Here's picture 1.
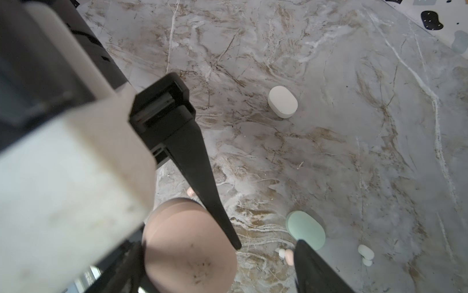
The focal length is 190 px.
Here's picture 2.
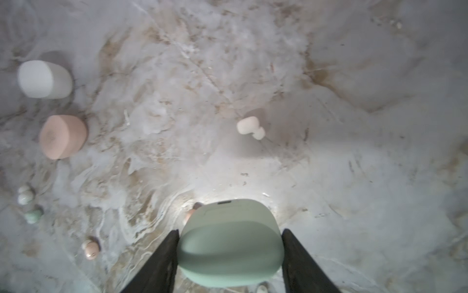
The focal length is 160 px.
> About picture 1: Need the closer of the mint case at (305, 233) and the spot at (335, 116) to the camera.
the mint case at (305, 233)
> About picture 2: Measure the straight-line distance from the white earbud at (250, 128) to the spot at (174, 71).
103 mm
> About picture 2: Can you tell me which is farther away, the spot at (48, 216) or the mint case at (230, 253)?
the spot at (48, 216)
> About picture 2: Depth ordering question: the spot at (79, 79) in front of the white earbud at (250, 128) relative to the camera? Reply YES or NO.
NO
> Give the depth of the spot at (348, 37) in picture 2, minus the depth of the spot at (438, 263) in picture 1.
-189 mm
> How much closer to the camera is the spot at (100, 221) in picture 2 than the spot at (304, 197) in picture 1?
106 mm
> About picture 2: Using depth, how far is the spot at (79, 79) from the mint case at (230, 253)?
269 mm
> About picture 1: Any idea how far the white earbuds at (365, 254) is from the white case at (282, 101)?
262 mm
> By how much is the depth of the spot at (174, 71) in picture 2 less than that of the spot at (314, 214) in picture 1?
161 mm
